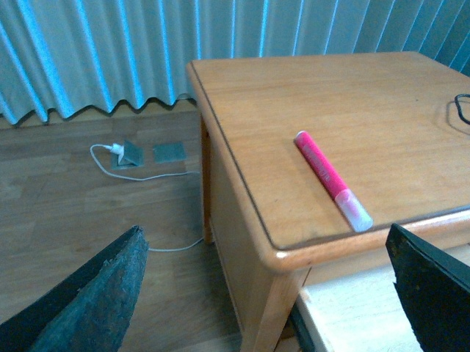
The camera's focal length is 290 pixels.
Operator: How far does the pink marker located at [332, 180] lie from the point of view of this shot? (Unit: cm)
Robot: The camera is separated from the pink marker located at [332, 180] by 29 cm.
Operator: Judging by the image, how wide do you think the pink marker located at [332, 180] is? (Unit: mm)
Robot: Edge to edge, the pink marker located at [332, 180] spans 18 mm.
